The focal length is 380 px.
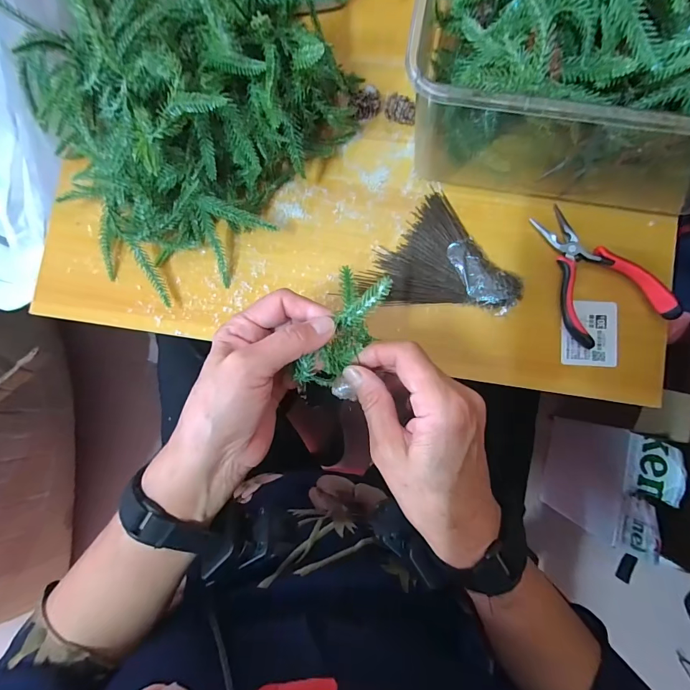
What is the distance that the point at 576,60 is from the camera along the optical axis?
23.9cm

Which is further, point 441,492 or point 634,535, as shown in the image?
point 634,535

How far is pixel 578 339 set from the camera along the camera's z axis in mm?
341

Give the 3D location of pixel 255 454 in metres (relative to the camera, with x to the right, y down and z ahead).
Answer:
(-0.056, 0.068, 0.235)

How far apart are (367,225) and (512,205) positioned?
13.9 cm

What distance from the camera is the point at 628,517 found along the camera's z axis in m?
0.557

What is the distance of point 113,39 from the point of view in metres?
0.292

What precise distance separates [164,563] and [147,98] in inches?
13.22

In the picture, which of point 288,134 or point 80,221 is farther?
point 80,221

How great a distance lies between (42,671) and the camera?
220 mm

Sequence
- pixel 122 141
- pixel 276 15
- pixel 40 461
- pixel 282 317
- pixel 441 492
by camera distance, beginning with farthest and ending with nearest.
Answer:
pixel 40 461
pixel 122 141
pixel 276 15
pixel 282 317
pixel 441 492

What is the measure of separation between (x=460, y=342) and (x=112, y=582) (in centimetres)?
31.5

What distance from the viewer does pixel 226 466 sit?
0.728 ft

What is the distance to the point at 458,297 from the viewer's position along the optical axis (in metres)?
0.345

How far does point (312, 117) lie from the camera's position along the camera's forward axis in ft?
1.028

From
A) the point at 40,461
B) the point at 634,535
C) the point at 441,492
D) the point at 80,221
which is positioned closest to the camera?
the point at 441,492

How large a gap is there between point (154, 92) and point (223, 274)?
0.486 feet

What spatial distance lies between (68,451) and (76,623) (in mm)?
616

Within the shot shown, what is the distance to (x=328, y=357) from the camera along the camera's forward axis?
24.6 cm

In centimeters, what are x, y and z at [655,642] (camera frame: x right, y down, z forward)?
(64.4, 61.7, 78.1)

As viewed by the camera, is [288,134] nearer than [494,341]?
Yes

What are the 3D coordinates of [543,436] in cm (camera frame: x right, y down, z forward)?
(43.1, 19.9, 81.6)

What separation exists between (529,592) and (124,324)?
1.292ft
